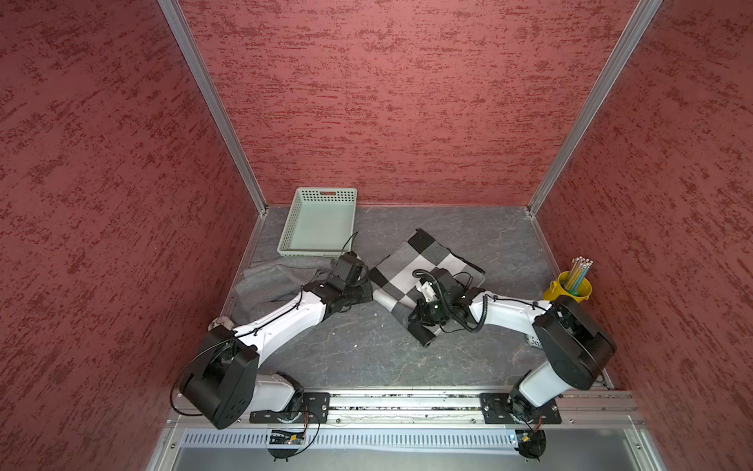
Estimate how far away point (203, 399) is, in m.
0.425
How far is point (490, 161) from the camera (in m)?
1.084
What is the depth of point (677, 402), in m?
0.657
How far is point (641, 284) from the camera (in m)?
0.748
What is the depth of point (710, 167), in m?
0.591
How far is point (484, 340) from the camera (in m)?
0.879
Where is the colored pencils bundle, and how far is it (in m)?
(579, 267), 0.848 m
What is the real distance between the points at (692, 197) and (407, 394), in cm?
82.5
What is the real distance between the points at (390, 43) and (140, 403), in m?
1.084
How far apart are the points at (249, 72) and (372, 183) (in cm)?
54.9
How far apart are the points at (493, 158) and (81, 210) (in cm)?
114.1
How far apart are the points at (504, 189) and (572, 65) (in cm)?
47.7
